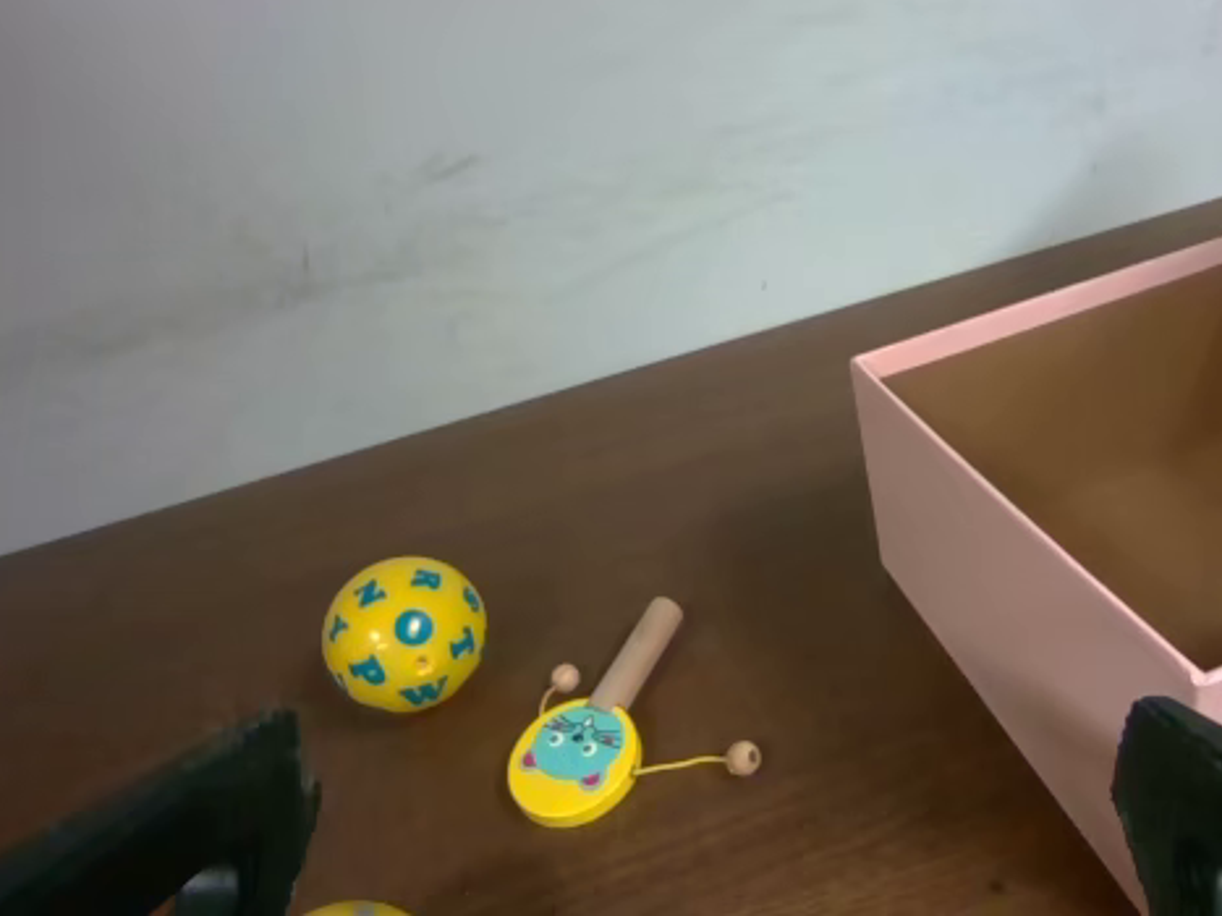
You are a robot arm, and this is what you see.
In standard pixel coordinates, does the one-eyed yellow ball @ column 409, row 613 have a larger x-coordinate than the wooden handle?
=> no
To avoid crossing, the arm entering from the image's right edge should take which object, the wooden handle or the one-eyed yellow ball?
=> the wooden handle
